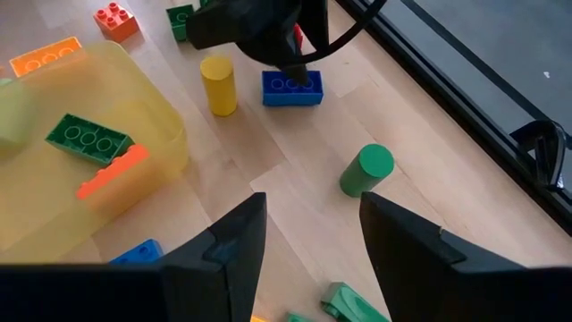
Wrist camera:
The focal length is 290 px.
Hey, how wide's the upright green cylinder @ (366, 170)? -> 29 mm
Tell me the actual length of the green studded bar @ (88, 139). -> 68 mm
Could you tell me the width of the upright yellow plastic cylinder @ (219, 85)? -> 27 mm
